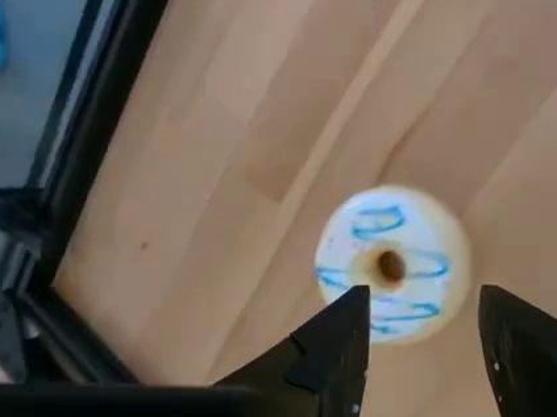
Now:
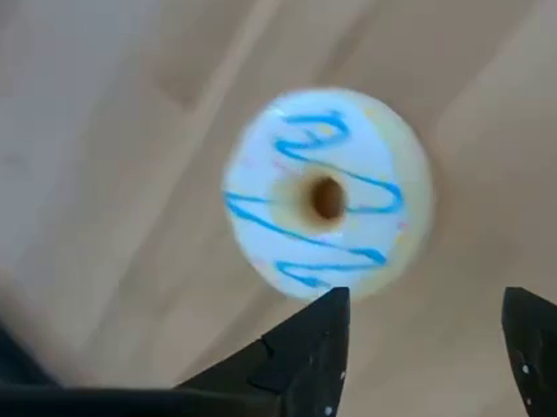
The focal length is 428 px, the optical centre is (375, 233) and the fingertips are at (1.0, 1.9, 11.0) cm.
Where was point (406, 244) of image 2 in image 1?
[452, 298]
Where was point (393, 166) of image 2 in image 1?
[438, 242]
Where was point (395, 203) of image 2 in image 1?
[442, 268]
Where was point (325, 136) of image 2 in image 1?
[388, 224]
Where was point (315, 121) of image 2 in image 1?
[381, 213]
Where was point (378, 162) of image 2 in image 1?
[427, 240]
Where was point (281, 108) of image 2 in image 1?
[357, 204]
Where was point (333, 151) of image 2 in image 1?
[394, 234]
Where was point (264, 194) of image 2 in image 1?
[345, 267]
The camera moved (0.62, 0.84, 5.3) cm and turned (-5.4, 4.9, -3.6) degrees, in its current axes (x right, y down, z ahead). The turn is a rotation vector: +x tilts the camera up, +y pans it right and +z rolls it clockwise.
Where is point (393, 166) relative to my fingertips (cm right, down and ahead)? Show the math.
In image 1: (438, 242)
Lens distortion: small
Without the rotation = (438, 242) rotated by (5.4, -4.9, 3.6) degrees = (402, 204)
Parallax in y = 204 - 166 = 38 px
Pixels from centre = 204 - 233 = -29 px
Depth = (focal length * move down - pixels from centre * move ahead) / parallax = (428 * 0.84 - (-29) * 5.3) / 38 = (359.52 - (-153.7)) / 38 = 513.22 / 38 = 13.5 cm
Right of the camera = (x - centre x) * depth / focal length = (393 - 375) * 13.5 / 428 = 0.6 cm
Down from the camera = (y - centre y) * depth / focal length = (166 - 233) * 13.5 / 428 = -2.1 cm
Offset = (right, down, depth) - fingertips = (0.6, -2.1, 13.5) - (1.0, 1.9, 11.0) = (-0.4, -4.0, 2.5) cm
Between the fingers? no
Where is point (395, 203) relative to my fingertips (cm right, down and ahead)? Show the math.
In image 1: (442, 268)
Lens distortion: small
Without the rotation = (442, 268) rotated by (5.4, -4.9, 3.6) degrees = (404, 230)
Parallax in y = 230 - 203 = 27 px
Pixels from centre = 230 - 233 = -3 px
Depth = (focal length * move down - pixels from centre * move ahead) / parallax = (428 * 0.84 - (-3) * 5.3) / 27 = (359.52 - (-15.9)) / 27 = 375.42 / 27 = 13.9 cm
Right of the camera = (x - centre x) * depth / focal length = (395 - 375) * 13.9 / 428 = 0.6 cm
Down from the camera = (y - centre y) * depth / focal length = (203 - 233) * 13.9 / 428 = -1.0 cm
Offset = (right, down, depth) - fingertips = (0.6, -1.0, 13.9) - (1.0, 1.9, 11.0) = (-0.4, -2.9, 2.9) cm
Between the fingers? no
